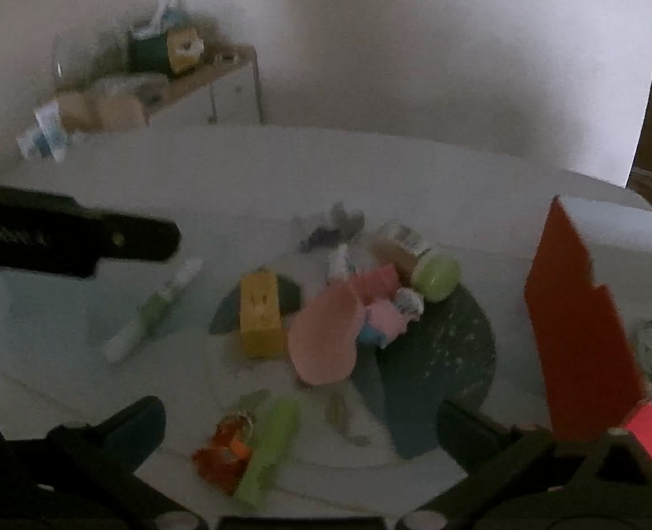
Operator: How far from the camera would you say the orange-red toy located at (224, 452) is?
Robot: Somewhere near 25.3 centimetres.
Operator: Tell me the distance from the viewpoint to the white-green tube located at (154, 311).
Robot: Depth: 36.2 centimetres.
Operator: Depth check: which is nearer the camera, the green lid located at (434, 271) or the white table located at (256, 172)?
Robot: The green lid sits closer.
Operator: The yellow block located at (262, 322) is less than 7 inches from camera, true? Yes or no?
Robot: no
